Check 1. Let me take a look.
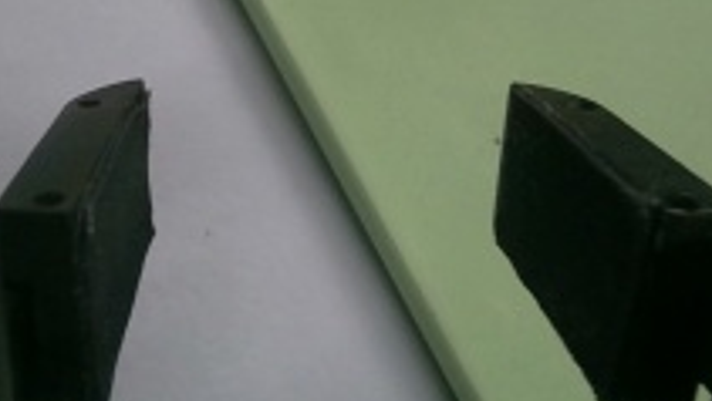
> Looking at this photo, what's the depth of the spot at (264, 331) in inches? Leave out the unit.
6.3
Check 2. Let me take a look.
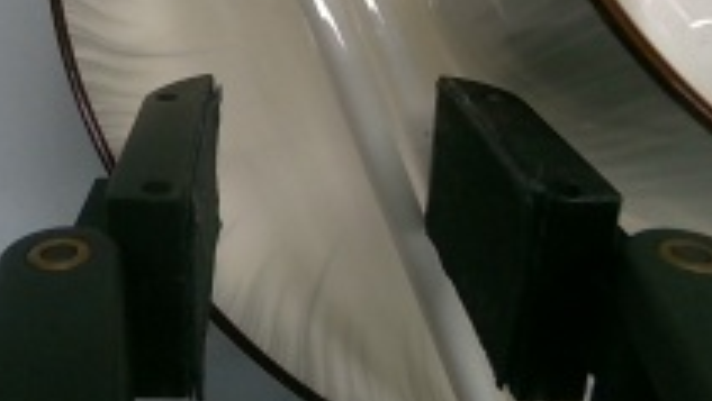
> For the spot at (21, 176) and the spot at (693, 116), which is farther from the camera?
spot at (21, 176)
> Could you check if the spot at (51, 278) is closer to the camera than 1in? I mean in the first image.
no
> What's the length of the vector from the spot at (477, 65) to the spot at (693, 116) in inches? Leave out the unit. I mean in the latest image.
1.0
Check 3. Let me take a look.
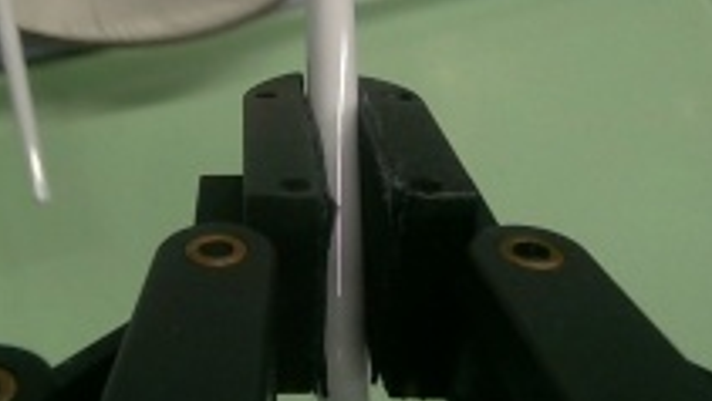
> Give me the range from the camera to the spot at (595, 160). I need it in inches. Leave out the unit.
12.1
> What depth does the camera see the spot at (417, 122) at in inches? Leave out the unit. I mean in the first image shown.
7.8
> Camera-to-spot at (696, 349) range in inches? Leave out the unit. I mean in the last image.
11.9
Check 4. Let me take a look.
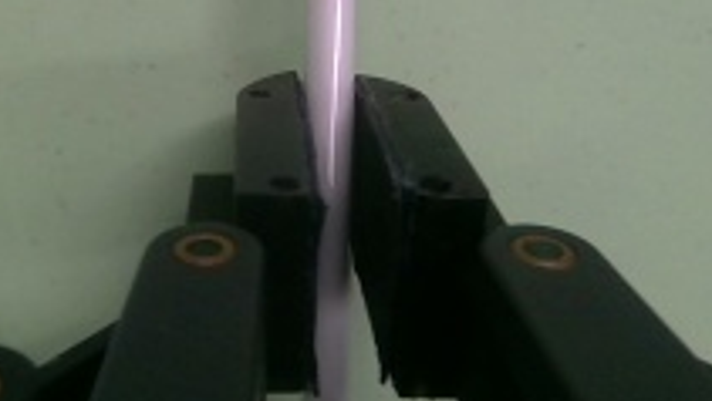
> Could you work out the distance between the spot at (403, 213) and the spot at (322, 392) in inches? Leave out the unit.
1.1
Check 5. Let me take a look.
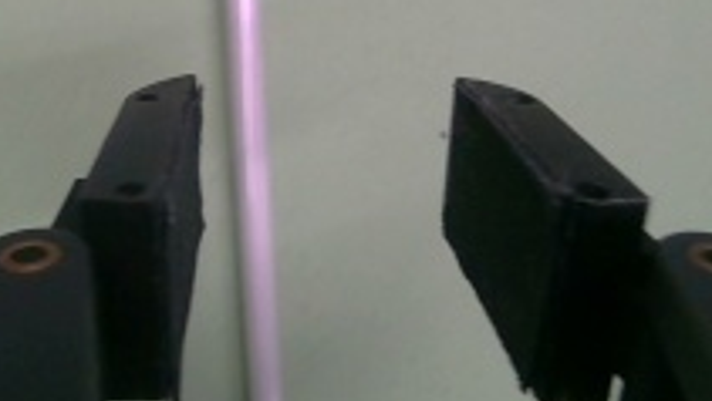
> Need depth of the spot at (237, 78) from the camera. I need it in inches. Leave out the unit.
5.5
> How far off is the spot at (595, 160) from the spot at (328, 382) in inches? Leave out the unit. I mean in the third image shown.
9.4
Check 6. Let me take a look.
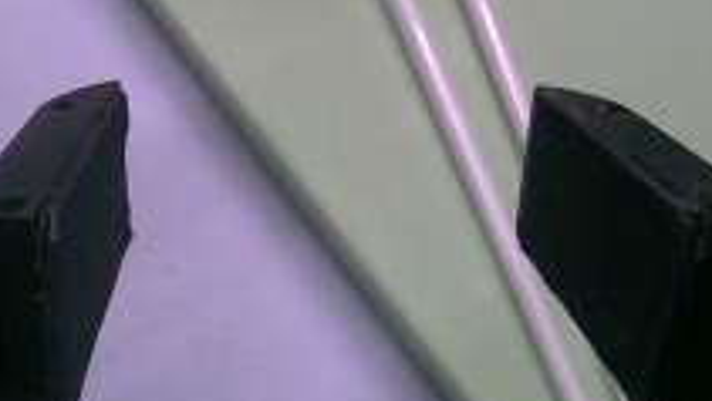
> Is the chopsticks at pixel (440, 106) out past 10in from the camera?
no
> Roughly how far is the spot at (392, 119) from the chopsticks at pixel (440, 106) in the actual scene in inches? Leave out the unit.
0.6
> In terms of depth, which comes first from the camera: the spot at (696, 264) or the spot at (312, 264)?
spot at (696, 264)
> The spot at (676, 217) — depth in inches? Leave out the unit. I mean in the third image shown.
12.6
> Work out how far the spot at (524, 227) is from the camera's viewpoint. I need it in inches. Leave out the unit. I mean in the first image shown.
4.1
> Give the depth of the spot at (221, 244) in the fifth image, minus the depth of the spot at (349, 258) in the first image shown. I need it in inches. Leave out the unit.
-1.7
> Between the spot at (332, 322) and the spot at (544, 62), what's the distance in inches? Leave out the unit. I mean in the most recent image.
4.5
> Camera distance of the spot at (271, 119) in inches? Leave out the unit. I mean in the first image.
7.1
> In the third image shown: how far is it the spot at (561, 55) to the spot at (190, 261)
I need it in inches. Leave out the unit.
10.8
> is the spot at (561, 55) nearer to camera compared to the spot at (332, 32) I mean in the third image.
no
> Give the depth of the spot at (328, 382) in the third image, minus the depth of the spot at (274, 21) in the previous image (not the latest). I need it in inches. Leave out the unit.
-2.1
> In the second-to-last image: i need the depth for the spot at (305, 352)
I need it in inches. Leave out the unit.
5.5
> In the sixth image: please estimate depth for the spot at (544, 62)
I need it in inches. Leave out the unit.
9.3
